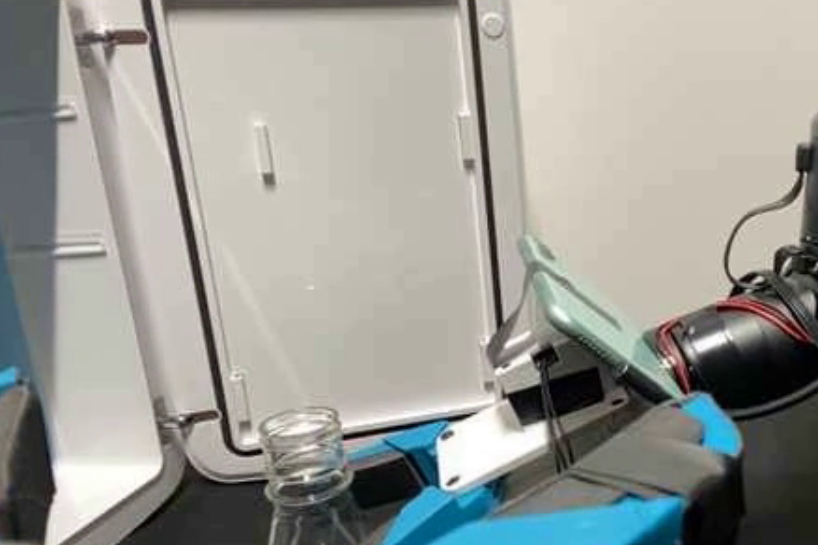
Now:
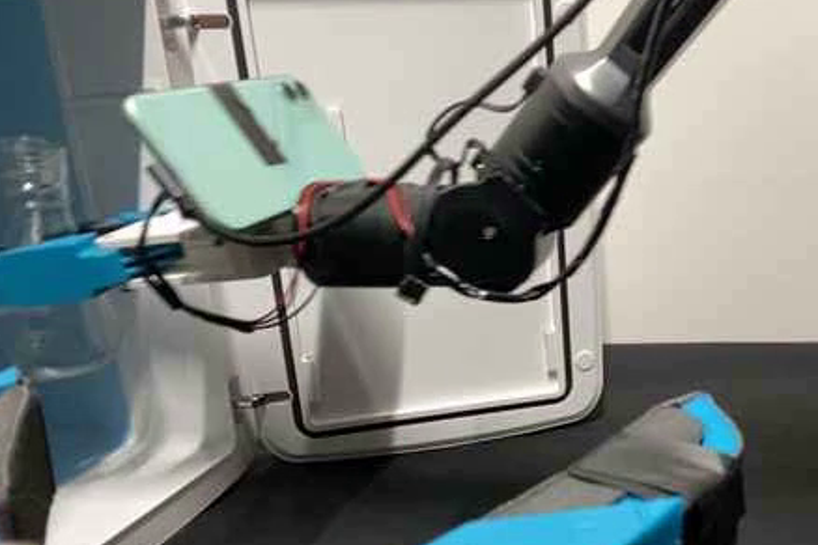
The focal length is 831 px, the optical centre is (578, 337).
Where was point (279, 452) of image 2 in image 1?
[208, 473]
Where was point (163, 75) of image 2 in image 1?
[78, 92]
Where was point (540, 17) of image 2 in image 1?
[466, 32]
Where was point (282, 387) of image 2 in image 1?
[210, 405]
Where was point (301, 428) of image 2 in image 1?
[231, 447]
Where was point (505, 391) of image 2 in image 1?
[442, 404]
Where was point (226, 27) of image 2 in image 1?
[144, 42]
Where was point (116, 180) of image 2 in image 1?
[31, 198]
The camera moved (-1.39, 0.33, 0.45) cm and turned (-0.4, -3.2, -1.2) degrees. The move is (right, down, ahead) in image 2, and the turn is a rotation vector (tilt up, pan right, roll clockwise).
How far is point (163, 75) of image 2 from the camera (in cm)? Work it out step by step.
In image 1: (78, 92)
Lens distortion: too large to triangulate
Estimated depth ≈ 53.0 cm
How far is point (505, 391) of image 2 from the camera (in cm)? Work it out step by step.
In image 1: (442, 404)
Lens distortion: small
Without the rotation = (442, 404) rotated by (0.4, 3.2, 1.2) degrees = (488, 395)
Shift in x = 488 − 505 = -17 px
Pixels from centre = 488 − 578 = -90 px
Depth = (focal length × move right − pixels from centre × move ahead) / shift = (831 × (-1.39) − (-90) × 0.45) / (-17) = (-1155.09 − (-40.5)) / (-17) = -1114.59 / (-17) = 65.6 cm
